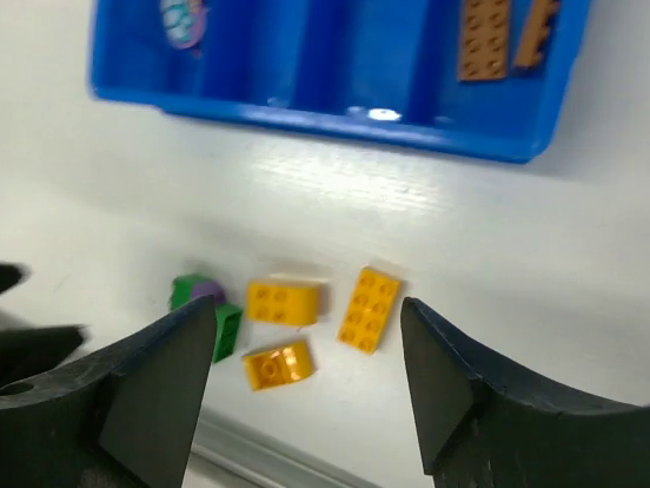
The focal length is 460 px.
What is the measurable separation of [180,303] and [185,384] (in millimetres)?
313

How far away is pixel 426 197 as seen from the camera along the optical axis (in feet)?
1.189

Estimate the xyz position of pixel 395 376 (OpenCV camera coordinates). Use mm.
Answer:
(58, 109, 379)

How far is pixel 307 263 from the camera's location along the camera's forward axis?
0.402 meters

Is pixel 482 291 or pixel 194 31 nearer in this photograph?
pixel 482 291

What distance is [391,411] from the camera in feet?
1.254

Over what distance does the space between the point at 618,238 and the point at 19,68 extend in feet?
2.026

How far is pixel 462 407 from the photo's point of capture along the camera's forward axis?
0.271ft

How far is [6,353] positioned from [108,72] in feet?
0.770

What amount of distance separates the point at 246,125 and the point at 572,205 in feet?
0.898

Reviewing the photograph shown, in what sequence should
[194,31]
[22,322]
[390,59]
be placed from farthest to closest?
[22,322] > [194,31] > [390,59]

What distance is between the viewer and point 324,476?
41.2 cm

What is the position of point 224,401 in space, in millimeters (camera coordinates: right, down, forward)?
(-97, 152, 443)

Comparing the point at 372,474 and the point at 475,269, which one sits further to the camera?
the point at 372,474

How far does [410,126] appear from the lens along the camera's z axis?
27.9 centimetres

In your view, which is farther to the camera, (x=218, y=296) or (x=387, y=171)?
(x=218, y=296)

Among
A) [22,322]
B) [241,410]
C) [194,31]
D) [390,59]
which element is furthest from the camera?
[22,322]

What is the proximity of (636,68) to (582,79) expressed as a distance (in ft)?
0.106

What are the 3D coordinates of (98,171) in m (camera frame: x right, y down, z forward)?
(-0.239, -0.076, 0.484)

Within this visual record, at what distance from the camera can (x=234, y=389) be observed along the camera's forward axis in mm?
438

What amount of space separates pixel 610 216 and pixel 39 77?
57.3 centimetres

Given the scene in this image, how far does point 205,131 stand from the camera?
43.3 cm

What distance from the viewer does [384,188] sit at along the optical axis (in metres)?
0.374
